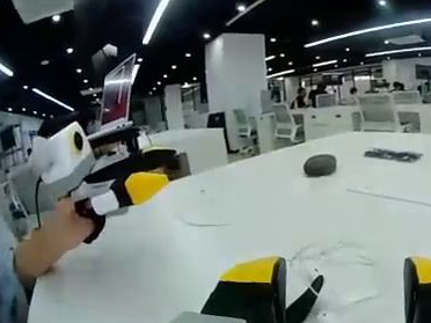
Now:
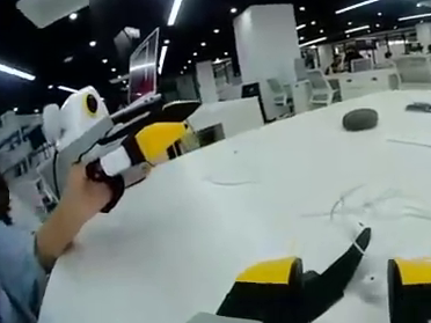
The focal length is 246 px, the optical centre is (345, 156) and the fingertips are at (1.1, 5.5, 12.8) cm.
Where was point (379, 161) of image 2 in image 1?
[335, 211]
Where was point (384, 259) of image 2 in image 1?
[333, 301]
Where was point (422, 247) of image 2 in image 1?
[369, 292]
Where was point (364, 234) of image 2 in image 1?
[318, 280]
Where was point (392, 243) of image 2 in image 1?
[341, 288]
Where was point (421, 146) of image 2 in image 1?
[376, 196]
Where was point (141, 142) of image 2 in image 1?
[130, 190]
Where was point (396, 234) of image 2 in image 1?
[346, 280]
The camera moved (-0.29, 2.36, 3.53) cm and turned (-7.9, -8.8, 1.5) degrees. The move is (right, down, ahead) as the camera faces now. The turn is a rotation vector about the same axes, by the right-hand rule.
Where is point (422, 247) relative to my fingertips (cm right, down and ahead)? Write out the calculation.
In image 1: (369, 292)
Lens distortion: too large to triangulate
Estimated depth ≈ 16.2 cm
Right of the camera ≈ 5.5 cm
Down from the camera ≈ 6.5 cm
Offset = (right, down, depth) - fingertips = (5.5, 6.5, 16.2) - (1.1, 5.5, 12.8) = (4.4, 1.0, 3.4) cm
Between the fingers? no
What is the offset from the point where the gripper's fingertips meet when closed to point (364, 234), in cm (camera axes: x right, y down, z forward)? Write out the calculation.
In image 1: (318, 280)
Lens distortion: too large to triangulate
Estimated depth ≈ 16.2 cm
Right of the camera ≈ 1.3 cm
Down from the camera ≈ 5.4 cm
Offset = (right, down, depth) - fingertips = (1.3, 5.4, 16.2) - (1.1, 5.5, 12.8) = (0.2, -0.1, 3.4) cm
Between the fingers? no
